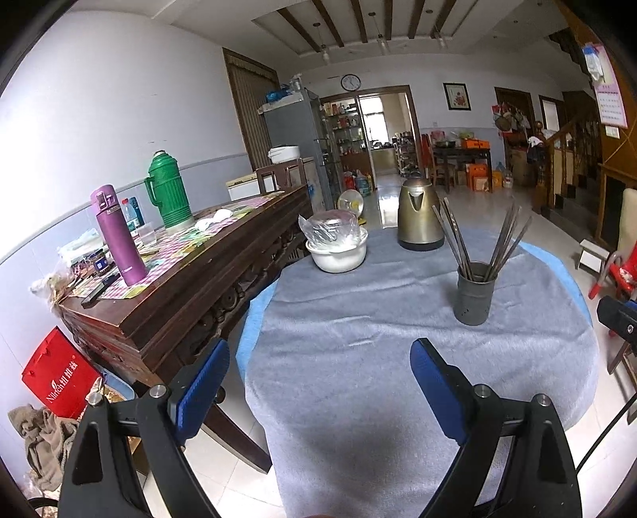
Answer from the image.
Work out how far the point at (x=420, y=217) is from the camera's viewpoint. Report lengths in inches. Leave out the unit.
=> 25.7
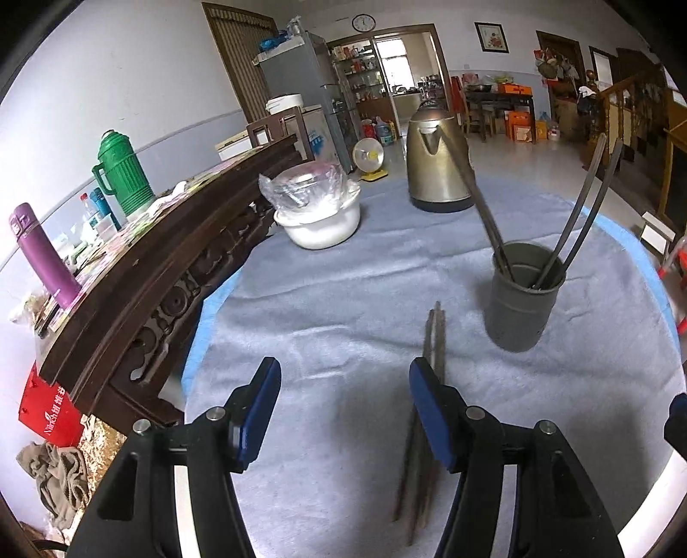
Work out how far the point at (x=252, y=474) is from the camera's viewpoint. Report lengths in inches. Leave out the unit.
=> 9.0
